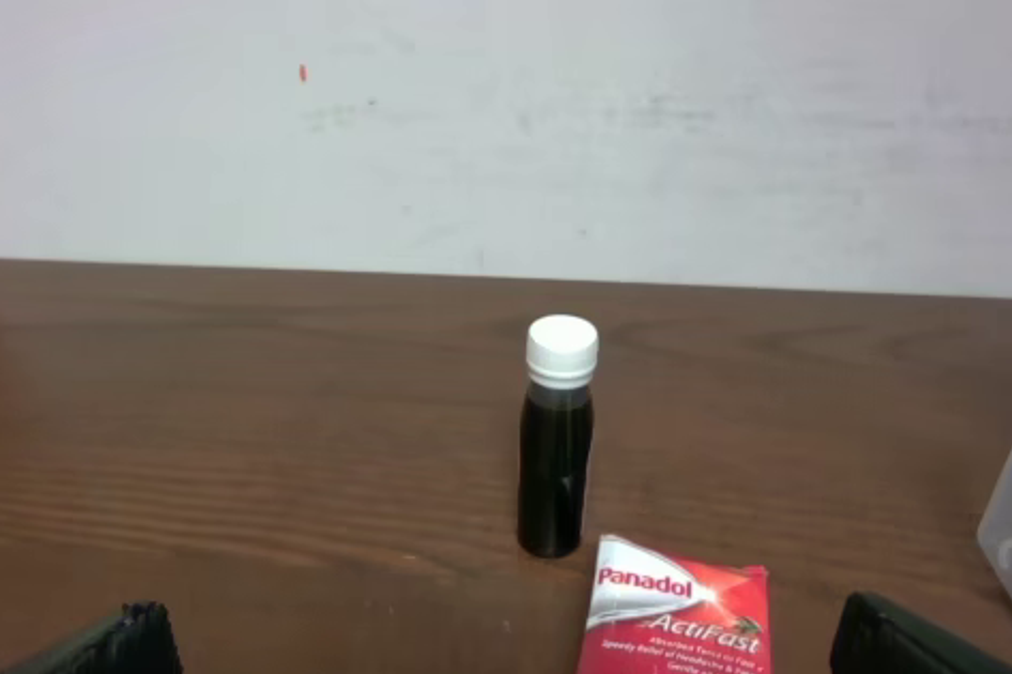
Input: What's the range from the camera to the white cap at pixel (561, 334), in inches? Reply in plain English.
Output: The distance from the camera to the white cap at pixel (561, 334) is 11.3 in.
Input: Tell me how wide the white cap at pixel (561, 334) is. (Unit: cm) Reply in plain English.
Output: The physical width of the white cap at pixel (561, 334) comes out to 2.8 cm.
